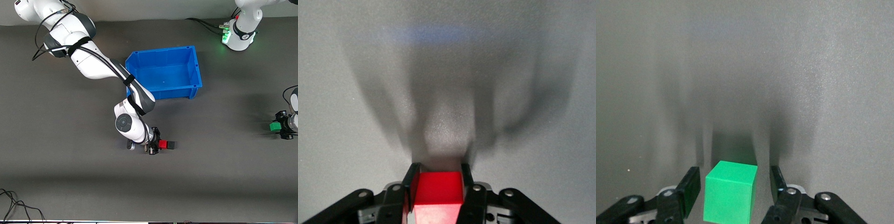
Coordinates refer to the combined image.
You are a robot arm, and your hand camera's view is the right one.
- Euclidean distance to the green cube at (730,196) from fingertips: 37 mm
